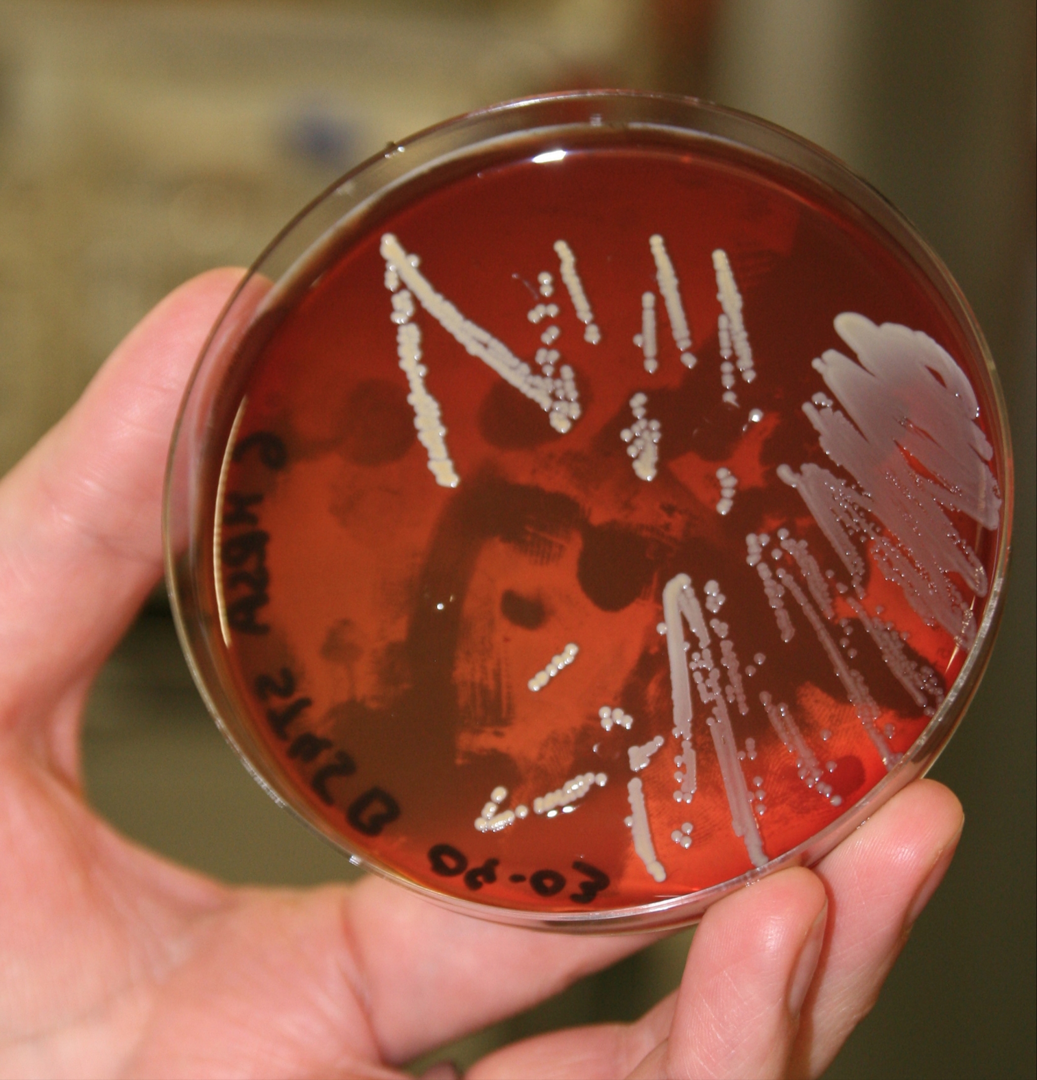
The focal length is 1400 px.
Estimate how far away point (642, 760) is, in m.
0.153
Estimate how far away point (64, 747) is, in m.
0.181
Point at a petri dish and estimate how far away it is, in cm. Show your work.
Location: (593, 506)
Edges: (217, 714), (961, 306)
Size in pixels = sqrt((961 - 217)^2 + (714 - 306)^2) = 849 px
Real size: about 9.2 cm
Depth = focal length * real size / size in pixels = 1400 * 9.2 / 849 = 15.2 cm
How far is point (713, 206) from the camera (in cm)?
15.0
